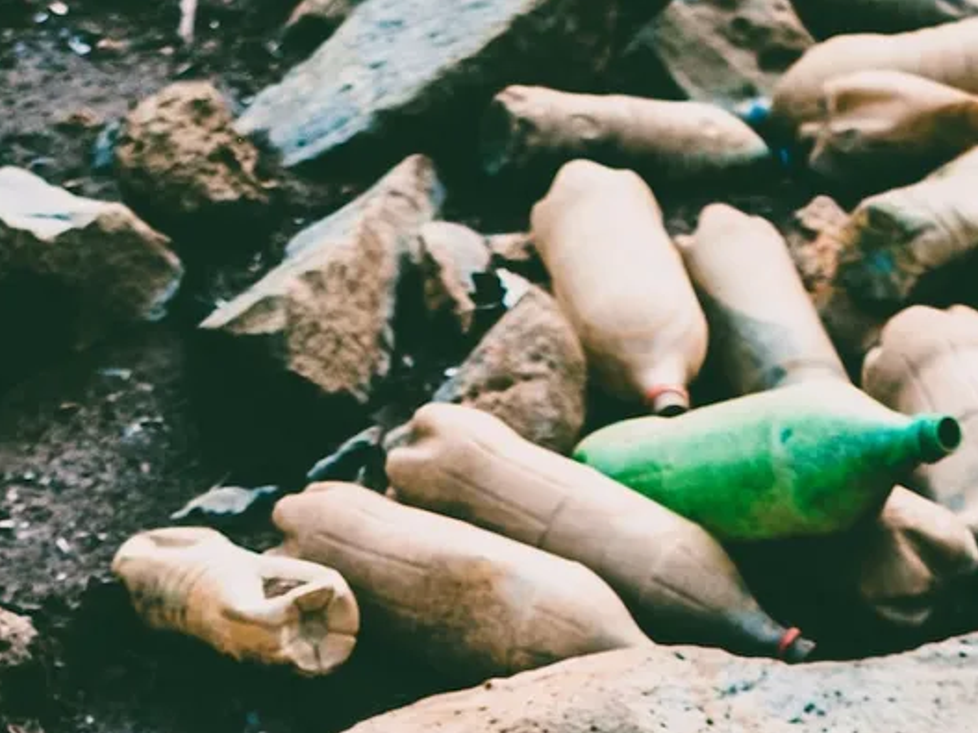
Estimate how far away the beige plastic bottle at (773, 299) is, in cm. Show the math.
Endpoints: (707, 205), (792, 385)
Actual span ≈ 31.1 cm
Span in pixels = sqrt((792 - 707)^2 + (385 - 205)^2) = 199 px
Focal length ≈ 2130 px
Distance from the camera = focal length * actual span / span in pixels = 2130 * 31.1 / 199 = 332.9 cm
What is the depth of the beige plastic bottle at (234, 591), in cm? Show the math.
Endpoints: (111, 559), (357, 637)
Actual span ≈ 34.9 cm
Span in pixels = sqrt((357 - 111)^2 + (637 - 559)^2) = 258 px
Distance from the camera = focal length * actual span / span in pixels = 2130 * 34.9 / 258 = 288.1 cm
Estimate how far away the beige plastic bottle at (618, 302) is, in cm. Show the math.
Endpoints: (567, 162), (677, 412)
Actual span ≈ 42.8 cm
Span in pixels = sqrt((677 - 567)^2 + (412 - 162)^2) = 273 px
Distance from the camera = focal length * actual span / span in pixels = 2130 * 42.8 / 273 = 333.9 cm
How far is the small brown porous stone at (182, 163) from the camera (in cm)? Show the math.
Endpoints: (112, 157), (260, 157)
Actual span ≈ 25.3 cm
Span in pixels = 260 - 112 = 148 px
Distance from the camera = focal length * actual span / span in pixels = 2130 * 25.3 / 148 = 364.1 cm
